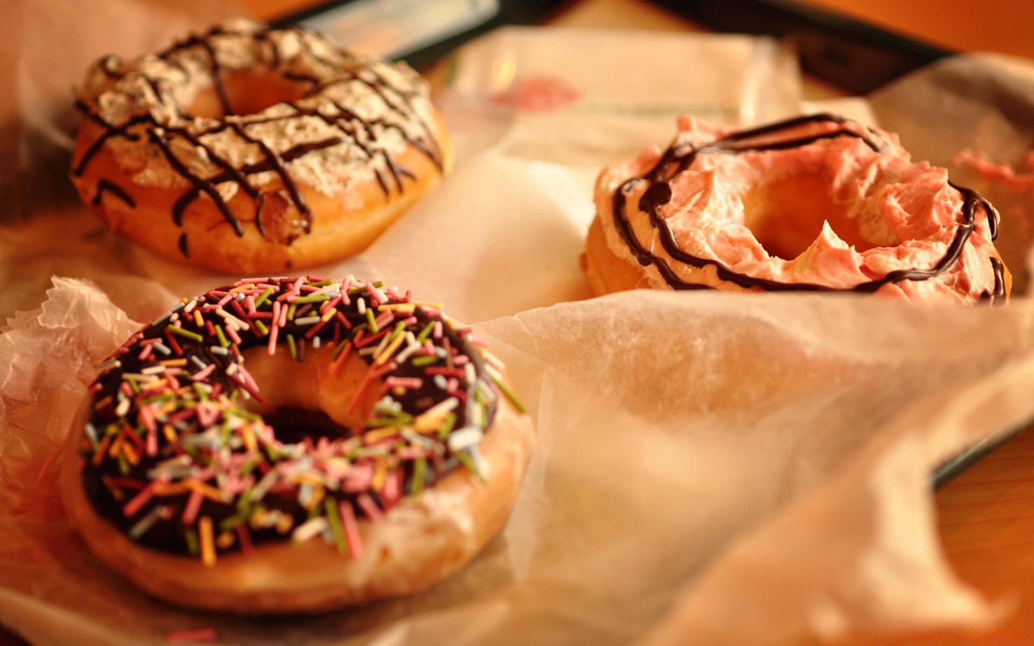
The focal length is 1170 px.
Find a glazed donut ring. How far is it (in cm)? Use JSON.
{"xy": [295, 471], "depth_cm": 20.2}
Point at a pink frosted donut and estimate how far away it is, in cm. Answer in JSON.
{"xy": [792, 216], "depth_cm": 28.4}
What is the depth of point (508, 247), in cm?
29.9
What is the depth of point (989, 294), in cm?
24.1
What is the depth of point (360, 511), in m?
0.201
